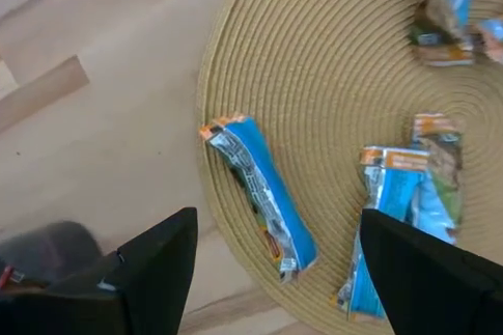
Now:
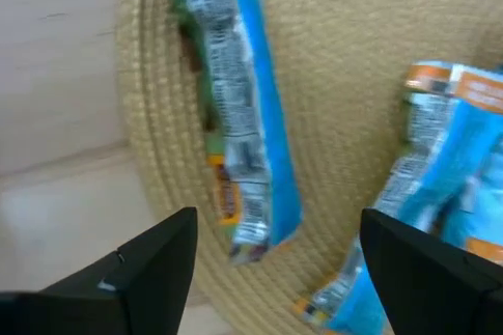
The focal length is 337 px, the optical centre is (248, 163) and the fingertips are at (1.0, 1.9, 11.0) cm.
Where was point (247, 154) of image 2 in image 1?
[276, 225]
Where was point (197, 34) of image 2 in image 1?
[239, 171]
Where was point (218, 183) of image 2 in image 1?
[267, 239]
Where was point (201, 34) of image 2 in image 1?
[241, 171]
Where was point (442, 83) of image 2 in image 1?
[379, 158]
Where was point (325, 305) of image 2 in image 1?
[344, 297]
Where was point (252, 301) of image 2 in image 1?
[305, 301]
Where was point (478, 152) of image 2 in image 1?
[405, 196]
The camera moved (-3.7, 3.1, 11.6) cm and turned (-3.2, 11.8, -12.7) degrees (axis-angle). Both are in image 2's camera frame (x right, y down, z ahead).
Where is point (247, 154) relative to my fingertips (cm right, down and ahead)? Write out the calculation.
Match in image 1: (276, 225)
Lens distortion: small
Corrected for the turn = (276, 225) rotated by (3.2, -11.8, 12.7) degrees = (195, 203)
Shift in x = 195 - 247 = -52 px
Pixels from centre = 195 - 248 = -53 px
Depth = (focal length * move right - pixels from centre * move ahead) / shift = (337 * (-3.7) - (-53) * 11.6) / (-52) = (-1246.9 - (-614.8)) / (-52) = -632.1 / (-52) = 12.2 cm
Right of the camera = (x - centre x) * depth / focal length = (247 - 248) * 12.2 / 337 = 0.0 cm
Down from the camera = (y - centre y) * depth / focal length = (154 - 163) * 12.2 / 337 = -0.3 cm
Offset = (right, down, depth) - fingertips = (0.0, -0.3, 12.2) - (1.0, 1.9, 11.0) = (-1.0, -2.2, 1.2) cm
Is that point where the fingertips would close? no
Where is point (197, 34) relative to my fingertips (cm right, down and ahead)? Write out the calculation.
Match in image 1: (239, 171)
Lens distortion: small
Corrected for the turn = (239, 171) rotated by (3.2, -11.8, 12.7) degrees = (169, 142)
Shift in y = 142 - 34 = 108 px
Pixels from centre = 142 - 163 = -21 px
Depth = (focal length * move down - pixels from centre * move ahead) / shift = (337 * 3.1 - (-21) * 11.6) / 108 = (1044.7 - (-243.6)) / 108 = 1288.3 / 108 = 11.9 cm
Right of the camera = (x - centre x) * depth / focal length = (197 - 248) * 11.9 / 337 = -1.8 cm
Down from the camera = (y - centre y) * depth / focal length = (34 - 163) * 11.9 / 337 = -4.6 cm
Offset = (right, down, depth) - fingertips = (-1.8, -4.6, 11.9) - (1.0, 1.9, 11.0) = (-2.8, -6.5, 0.9) cm
Is that point where the fingertips would close? no
